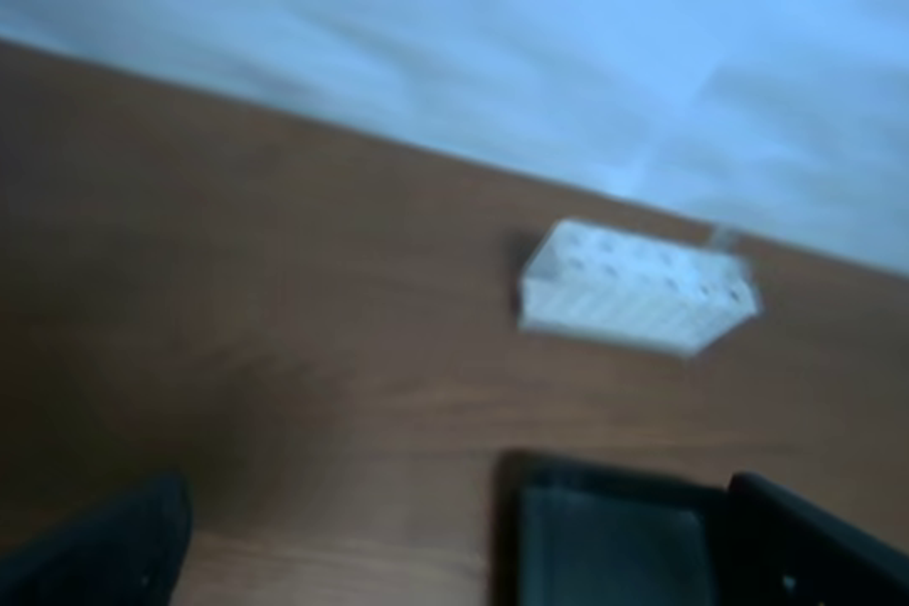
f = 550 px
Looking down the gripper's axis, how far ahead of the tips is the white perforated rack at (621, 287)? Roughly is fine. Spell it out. three hundred forty-two millimetres
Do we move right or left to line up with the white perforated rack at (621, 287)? right
